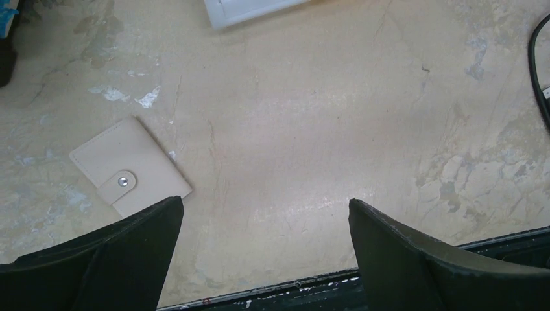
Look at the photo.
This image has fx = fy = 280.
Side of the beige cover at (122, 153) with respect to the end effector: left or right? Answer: The beige cover at (122, 153)? left.
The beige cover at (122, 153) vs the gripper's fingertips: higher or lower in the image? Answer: The beige cover at (122, 153) is higher in the image.
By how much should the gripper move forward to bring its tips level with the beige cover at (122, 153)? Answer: About 12.1 centimeters along the axis.
